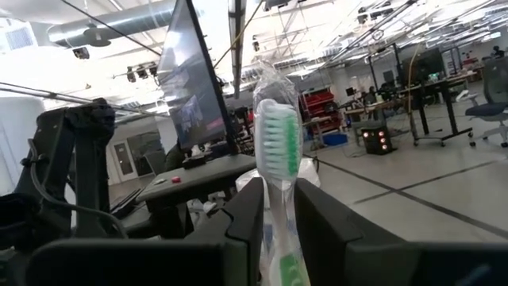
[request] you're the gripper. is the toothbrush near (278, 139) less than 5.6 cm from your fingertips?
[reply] yes
